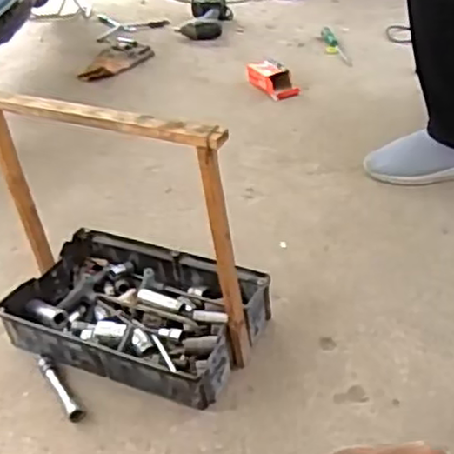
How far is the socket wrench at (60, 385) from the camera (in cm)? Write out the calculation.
Edge pixels: (40, 355), (80, 420)
Physical span across the view ≈ 10.6 cm
Span in pixels = √((80 - 40)² + (420 - 355)²) = 76 px
Focal length ≈ 660 px
Distance from the camera = focal length · physical span / span in pixels = 660 · 10.6 / 76 = 92.1 cm
